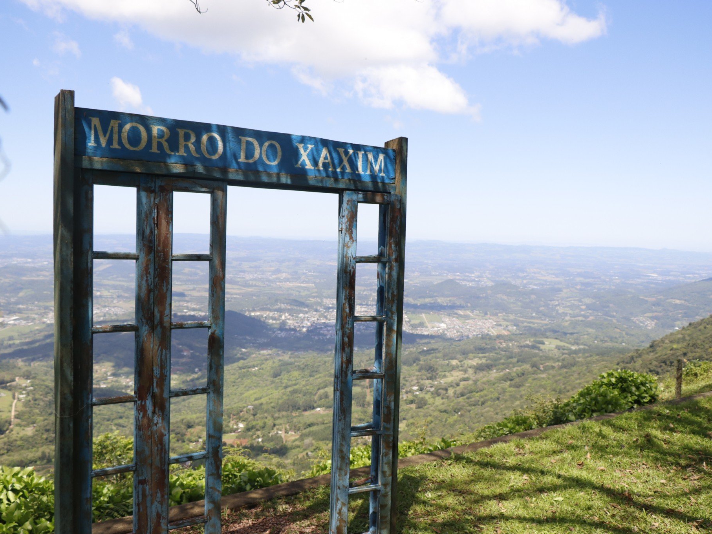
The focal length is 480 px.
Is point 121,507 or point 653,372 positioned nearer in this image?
point 121,507

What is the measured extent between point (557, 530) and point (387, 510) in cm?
161

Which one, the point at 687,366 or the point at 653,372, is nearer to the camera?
the point at 687,366

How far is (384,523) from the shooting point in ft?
13.1

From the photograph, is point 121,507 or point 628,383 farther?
point 628,383

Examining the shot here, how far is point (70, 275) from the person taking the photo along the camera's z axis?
275 centimetres

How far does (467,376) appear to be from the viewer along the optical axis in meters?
72.9

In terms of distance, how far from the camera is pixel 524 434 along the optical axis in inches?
250

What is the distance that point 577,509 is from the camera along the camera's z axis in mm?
4652

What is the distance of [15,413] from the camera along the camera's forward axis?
4228 centimetres

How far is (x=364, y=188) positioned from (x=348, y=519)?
290 cm

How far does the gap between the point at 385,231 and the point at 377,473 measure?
200 centimetres

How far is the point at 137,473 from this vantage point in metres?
3.03

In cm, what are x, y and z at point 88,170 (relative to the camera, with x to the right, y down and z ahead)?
(-157, -57, 279)

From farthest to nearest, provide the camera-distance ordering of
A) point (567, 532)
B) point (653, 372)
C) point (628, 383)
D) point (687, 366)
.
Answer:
point (653, 372)
point (687, 366)
point (628, 383)
point (567, 532)

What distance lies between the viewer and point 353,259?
365cm

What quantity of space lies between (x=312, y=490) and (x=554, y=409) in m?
4.31

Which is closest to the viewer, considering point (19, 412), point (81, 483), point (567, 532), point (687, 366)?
point (81, 483)

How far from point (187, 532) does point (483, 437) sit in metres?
4.47

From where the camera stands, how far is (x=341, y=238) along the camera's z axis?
3.64 m

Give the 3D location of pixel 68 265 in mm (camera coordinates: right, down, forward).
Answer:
(-1655, -9, 2746)

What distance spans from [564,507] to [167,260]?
171 inches

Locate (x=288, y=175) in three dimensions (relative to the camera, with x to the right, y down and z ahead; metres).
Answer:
(-0.48, -0.66, 3.41)
